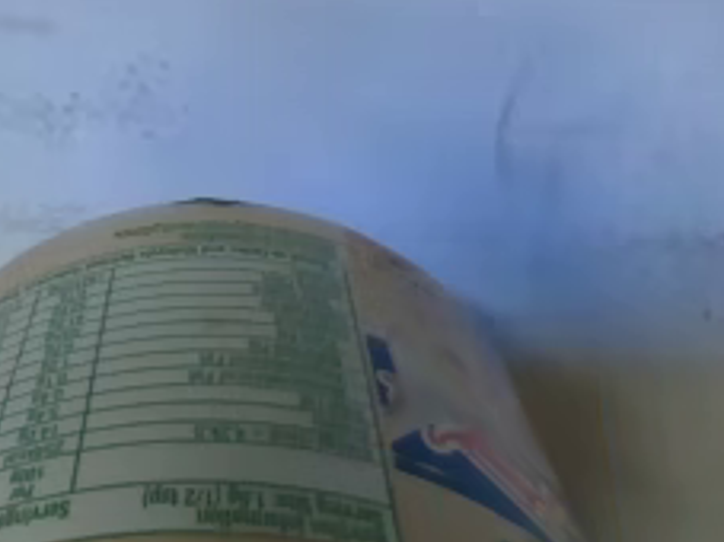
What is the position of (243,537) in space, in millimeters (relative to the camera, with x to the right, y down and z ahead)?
(-7, 16, 63)

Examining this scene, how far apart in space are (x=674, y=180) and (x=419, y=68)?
0.041 m

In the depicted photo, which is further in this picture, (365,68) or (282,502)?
(365,68)

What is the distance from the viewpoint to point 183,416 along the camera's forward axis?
0.072m

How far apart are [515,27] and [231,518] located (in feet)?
0.308

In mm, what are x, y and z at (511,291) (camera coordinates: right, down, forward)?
(23, 4, 174)

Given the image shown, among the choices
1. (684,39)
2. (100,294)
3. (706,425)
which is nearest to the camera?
(100,294)

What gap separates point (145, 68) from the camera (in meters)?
0.146

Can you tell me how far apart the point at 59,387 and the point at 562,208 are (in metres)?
0.102

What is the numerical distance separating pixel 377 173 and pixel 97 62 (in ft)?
0.146

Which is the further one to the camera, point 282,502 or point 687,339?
point 687,339

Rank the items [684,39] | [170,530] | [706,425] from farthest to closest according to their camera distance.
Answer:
[706,425] > [684,39] > [170,530]

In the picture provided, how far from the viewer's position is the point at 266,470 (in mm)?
68

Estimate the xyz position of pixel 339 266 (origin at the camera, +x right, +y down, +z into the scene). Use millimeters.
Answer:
(-2, 0, 96)

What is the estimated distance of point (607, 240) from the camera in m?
0.165

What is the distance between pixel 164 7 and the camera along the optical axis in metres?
0.139

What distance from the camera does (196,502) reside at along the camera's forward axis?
0.065 metres

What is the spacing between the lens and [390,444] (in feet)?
0.248

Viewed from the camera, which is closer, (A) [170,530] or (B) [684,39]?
(A) [170,530]

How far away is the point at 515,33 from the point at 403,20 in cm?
1.4

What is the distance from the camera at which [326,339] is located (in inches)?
3.29

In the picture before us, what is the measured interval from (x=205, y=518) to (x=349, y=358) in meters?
0.022

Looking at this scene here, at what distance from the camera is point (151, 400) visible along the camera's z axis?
73 millimetres
